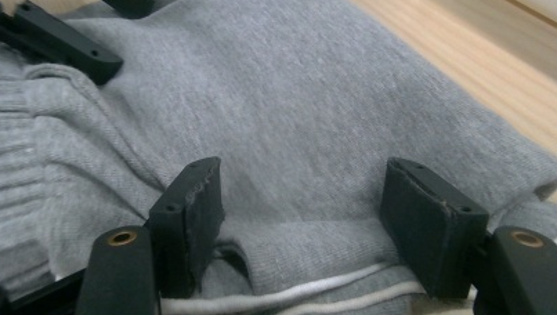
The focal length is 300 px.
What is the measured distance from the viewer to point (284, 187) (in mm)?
101

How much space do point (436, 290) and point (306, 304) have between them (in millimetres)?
33

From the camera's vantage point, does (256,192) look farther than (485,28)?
No

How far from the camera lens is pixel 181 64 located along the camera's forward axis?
0.140 m

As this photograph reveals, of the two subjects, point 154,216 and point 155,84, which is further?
point 155,84

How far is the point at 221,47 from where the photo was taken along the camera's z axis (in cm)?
14.5

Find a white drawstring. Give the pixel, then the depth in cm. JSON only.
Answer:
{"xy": [286, 297], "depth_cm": 8.1}

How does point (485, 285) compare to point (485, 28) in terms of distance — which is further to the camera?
point (485, 28)

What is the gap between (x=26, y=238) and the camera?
87 mm

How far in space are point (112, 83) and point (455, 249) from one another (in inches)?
5.59

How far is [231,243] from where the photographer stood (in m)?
0.087

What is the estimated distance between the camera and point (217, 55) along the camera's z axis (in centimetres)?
14.3

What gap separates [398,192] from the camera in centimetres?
8.6

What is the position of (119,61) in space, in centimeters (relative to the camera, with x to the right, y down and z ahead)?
(-6.9, -4.2, 12.9)

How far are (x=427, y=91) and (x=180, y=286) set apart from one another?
10.1cm

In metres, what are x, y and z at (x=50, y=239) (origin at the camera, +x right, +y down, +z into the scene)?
(-0.067, 0.024, 0.086)

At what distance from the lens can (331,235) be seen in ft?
0.298

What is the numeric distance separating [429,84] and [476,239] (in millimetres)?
64
